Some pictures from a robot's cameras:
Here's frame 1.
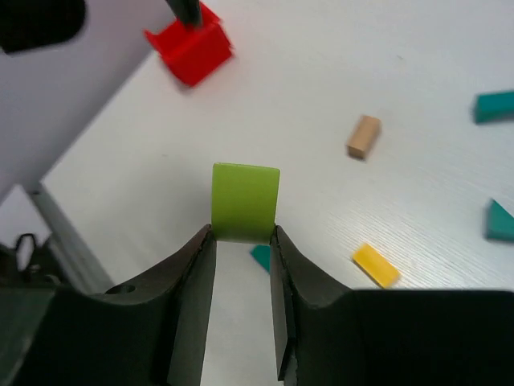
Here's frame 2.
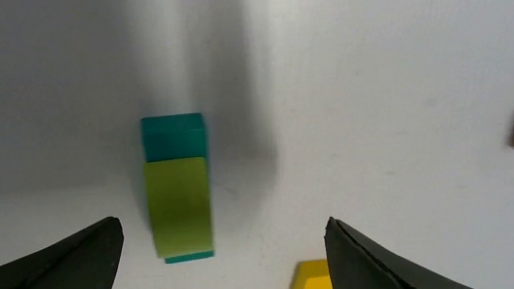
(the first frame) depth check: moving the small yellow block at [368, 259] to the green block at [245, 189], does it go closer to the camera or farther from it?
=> closer
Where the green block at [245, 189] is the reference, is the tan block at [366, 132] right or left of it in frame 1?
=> right
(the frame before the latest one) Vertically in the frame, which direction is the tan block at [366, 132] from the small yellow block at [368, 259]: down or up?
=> up
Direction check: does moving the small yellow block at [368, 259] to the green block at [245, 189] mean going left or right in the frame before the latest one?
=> left
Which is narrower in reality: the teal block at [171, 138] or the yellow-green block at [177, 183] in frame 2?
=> the teal block
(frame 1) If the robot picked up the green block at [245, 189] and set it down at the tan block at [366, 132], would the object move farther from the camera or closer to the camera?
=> farther
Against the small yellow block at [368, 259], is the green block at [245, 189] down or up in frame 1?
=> up
